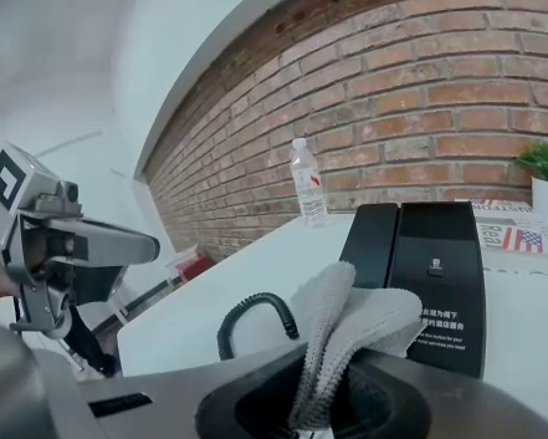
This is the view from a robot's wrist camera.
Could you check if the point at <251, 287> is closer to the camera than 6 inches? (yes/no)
No
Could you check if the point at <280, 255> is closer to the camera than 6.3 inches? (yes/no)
No
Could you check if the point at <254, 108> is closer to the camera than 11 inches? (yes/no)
No
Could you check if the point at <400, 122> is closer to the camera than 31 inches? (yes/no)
Yes
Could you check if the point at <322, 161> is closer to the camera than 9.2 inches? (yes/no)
No
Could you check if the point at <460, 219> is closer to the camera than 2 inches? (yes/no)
No
